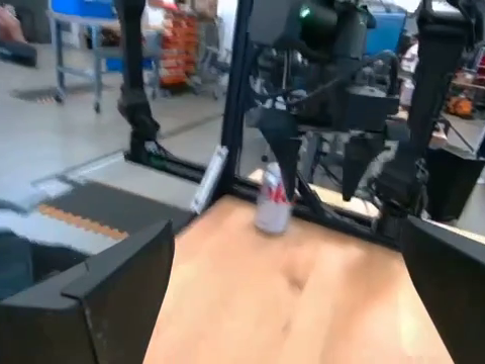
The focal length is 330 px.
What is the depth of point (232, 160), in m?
0.718
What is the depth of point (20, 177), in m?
2.246
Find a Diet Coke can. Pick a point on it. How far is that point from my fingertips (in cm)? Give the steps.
Where the fingertips would meet: pixel (284, 236), depth ≈ 10.9 cm
Diet Coke can: pixel (275, 205), depth ≈ 59.7 cm
Forward = object depth - fingertip depth = 59.7 - 10.9 = 48.8 cm
Right of the fingertips ≈ 3.1 cm
Down from the fingertips ≈ 2.6 cm
Total distance = √(forward² + right² + down²) = √(48.8² + 3.1² + 2.6²) = 49.0 cm
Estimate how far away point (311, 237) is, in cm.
63.6
